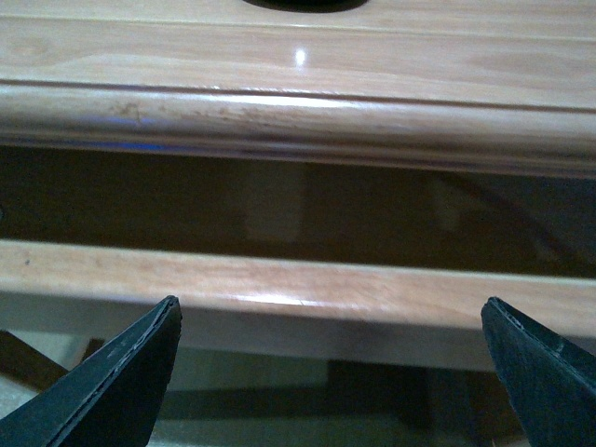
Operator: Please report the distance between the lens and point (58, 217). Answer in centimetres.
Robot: That's 17 cm.
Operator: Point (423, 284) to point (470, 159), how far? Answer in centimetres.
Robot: 6 cm or so.
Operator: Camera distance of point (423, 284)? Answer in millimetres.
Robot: Depth: 154 mm.
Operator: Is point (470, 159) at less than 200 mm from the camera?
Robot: Yes.
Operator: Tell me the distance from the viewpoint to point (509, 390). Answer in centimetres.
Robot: The depth is 9 cm.
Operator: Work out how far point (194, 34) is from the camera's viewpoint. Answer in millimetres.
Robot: About 149 mm from the camera.
